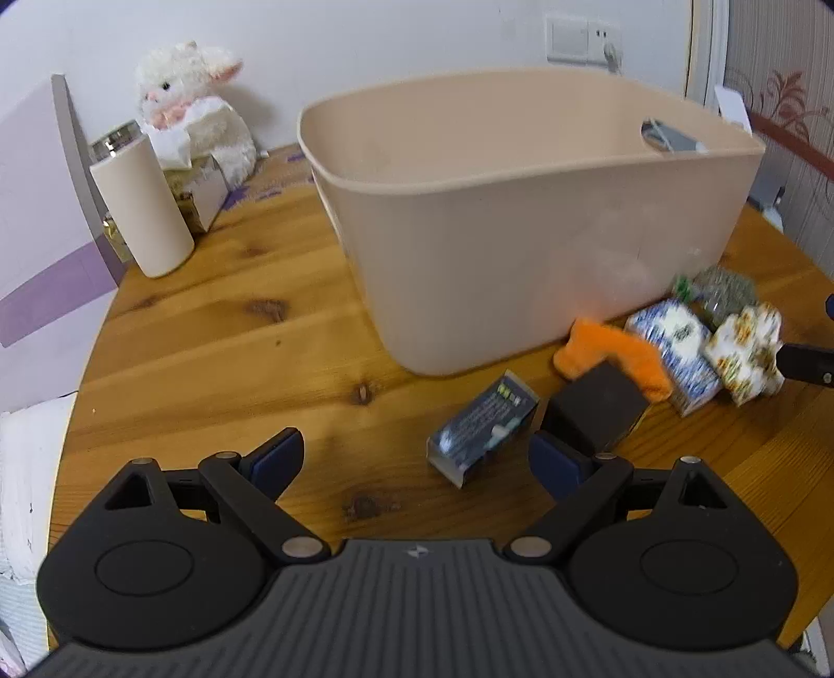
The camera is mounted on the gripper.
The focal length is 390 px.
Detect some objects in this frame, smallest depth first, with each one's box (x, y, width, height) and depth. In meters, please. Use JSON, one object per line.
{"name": "beige plastic bin", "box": [298, 67, 466, 308], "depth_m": 0.127}
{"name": "black cube box", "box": [541, 360, 108, 96], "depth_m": 0.156}
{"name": "tissue box", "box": [427, 370, 111, 118], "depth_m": 0.171}
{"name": "orange cloth", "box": [553, 318, 119, 85], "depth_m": 0.179}
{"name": "tissue box", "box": [626, 300, 96, 116], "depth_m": 0.188}
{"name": "white cylindrical bottle", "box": [90, 122, 104, 155], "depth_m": 0.247}
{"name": "white plush toy", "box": [136, 42, 120, 147], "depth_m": 0.352}
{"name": "tissue box", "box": [164, 155, 65, 79], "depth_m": 0.358}

